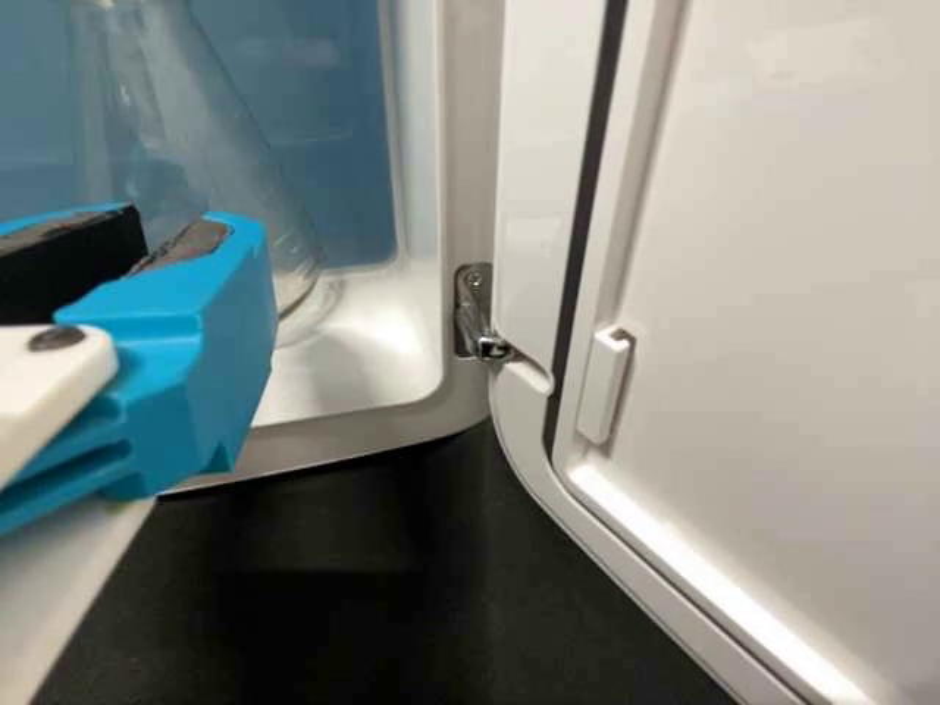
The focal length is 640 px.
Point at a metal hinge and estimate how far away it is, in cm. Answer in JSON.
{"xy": [478, 341], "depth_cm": 18.3}
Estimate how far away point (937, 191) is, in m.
0.089
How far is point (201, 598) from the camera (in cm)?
19.2
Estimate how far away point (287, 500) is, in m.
0.218
